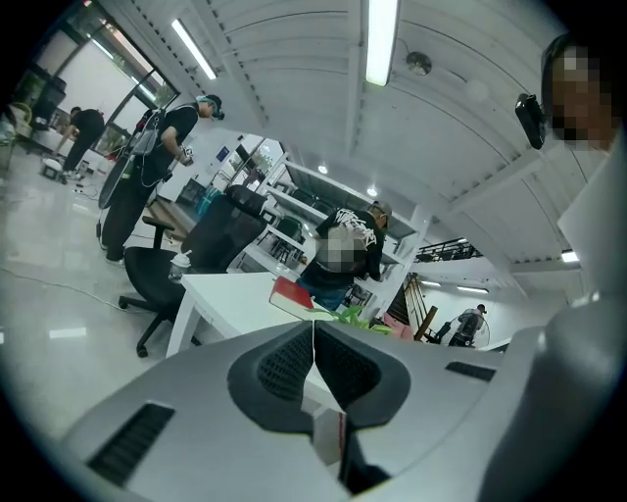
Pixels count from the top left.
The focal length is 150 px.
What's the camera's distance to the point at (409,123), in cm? about 132.9 cm
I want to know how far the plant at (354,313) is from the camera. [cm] about 35.2 cm
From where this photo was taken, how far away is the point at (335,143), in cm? about 246.9 cm
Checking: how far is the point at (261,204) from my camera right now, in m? about 1.028 m
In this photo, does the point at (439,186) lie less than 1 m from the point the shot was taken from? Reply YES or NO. NO
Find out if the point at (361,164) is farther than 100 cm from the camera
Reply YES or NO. YES
